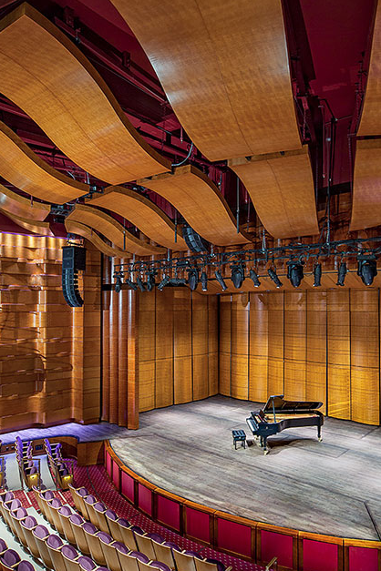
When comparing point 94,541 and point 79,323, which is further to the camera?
point 79,323

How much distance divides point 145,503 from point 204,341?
6354 mm

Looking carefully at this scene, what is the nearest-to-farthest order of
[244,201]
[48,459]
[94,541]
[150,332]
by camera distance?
[94,541] → [48,459] → [244,201] → [150,332]

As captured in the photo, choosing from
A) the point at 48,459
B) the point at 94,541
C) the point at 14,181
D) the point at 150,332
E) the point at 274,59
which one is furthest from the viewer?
the point at 150,332

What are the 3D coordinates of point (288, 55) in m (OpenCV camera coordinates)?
(0.68, -1.60, 3.19)

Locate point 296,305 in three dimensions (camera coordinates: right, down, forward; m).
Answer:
(2.67, 0.55, 10.69)

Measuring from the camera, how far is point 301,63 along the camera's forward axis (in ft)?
13.7

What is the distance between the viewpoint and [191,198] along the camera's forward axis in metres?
6.13

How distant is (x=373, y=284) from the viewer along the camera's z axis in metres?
8.04

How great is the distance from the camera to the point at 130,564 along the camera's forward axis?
3.66m

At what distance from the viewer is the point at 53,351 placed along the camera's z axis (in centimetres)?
939

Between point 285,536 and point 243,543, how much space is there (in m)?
0.56

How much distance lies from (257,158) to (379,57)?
1.70 m

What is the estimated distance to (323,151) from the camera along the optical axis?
254 inches

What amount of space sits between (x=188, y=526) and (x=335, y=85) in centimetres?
554

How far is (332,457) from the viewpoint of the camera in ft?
23.1

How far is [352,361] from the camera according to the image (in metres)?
9.47

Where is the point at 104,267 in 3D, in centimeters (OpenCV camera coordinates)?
(-205, -40, 999)

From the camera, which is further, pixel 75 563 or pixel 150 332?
pixel 150 332

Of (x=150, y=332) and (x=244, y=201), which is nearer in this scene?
(x=244, y=201)

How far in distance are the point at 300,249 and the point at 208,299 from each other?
214 inches

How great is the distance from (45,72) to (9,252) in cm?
625

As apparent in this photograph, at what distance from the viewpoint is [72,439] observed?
27.5 ft
